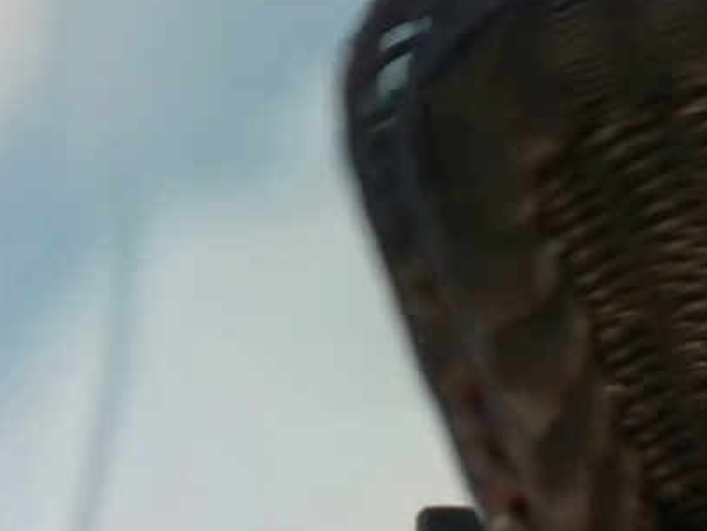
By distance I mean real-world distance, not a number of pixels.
[request] How much distance lies between the point at <345, 401> and the point at <699, 41>, point to point? Round it.
[reply] 15 cm
[request] Tell me the distance between the point at <127, 378> and the point at <153, 0>. Round it.
[reply] 12 cm
[request] What's the depth to the point at <139, 408>? Round it.
[reply] 31 cm
[request] What depth does the camera see the point at <345, 401> at? Round it.
[reply] 29 cm
